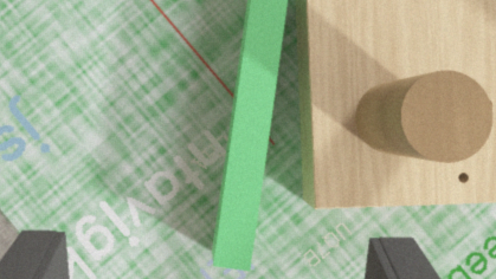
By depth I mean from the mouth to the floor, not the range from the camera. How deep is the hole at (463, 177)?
7 mm.
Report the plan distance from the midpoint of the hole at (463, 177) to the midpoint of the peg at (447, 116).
37 mm.
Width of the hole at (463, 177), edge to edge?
4 mm.
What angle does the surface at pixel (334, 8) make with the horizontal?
0 degrees.
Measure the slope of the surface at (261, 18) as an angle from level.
0 degrees.
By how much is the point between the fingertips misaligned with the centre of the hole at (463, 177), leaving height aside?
100 mm.
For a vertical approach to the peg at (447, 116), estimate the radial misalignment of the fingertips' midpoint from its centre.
79 mm.
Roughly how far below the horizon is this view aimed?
85 degrees.
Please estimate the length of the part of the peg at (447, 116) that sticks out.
49 mm.
